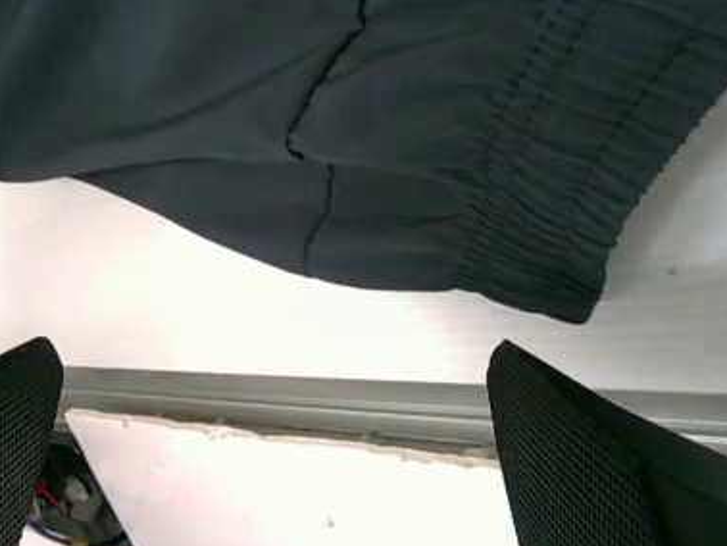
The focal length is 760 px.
Need to know the nearer one: pixel (324, 273) or pixel (277, 343). Format: JSON
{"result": "pixel (324, 273)"}
Distance from camera: which is greater, pixel (624, 373) or pixel (31, 277)? Format: JSON
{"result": "pixel (31, 277)"}
Which one is closer to the lens, pixel (152, 195) or pixel (64, 496), in this image? Format: JSON
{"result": "pixel (152, 195)"}
How much distance separates the camera from pixel (264, 43) (centimeters)? Format: JSON
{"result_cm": 23.2}
